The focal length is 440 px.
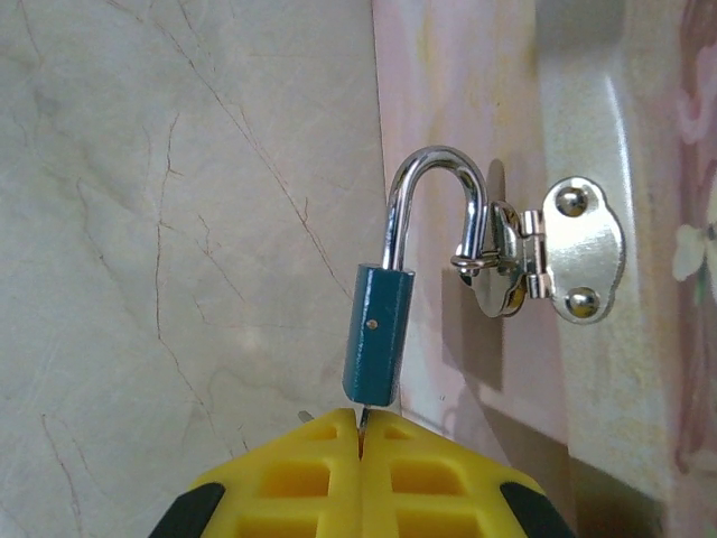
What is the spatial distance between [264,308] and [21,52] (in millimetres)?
87

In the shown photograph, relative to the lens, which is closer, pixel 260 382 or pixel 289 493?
pixel 289 493

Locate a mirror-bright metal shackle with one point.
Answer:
(437, 163)

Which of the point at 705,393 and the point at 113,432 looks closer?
the point at 705,393

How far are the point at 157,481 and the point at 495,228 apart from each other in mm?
105

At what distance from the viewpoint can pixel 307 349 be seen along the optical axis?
0.427 ft

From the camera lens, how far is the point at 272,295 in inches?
5.00

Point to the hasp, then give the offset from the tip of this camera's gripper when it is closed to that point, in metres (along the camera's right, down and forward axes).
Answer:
(577, 249), offset (0.032, -0.038, -0.028)

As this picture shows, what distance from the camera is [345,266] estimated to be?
0.136 meters

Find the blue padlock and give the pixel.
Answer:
(378, 336)

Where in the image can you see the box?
[448,101]

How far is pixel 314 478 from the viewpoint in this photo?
7.3 cm

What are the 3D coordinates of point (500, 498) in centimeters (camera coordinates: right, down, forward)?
(2.0, 3.1, 6.0)

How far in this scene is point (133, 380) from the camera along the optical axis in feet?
0.371

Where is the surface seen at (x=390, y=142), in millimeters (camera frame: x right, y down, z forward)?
(11, -40, 136)

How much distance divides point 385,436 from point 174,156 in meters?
0.090

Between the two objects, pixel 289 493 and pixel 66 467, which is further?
pixel 66 467

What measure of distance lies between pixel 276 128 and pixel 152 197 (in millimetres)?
40

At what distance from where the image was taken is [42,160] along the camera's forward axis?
0.108 meters

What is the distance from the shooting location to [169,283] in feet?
0.384

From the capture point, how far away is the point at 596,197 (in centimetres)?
6.3
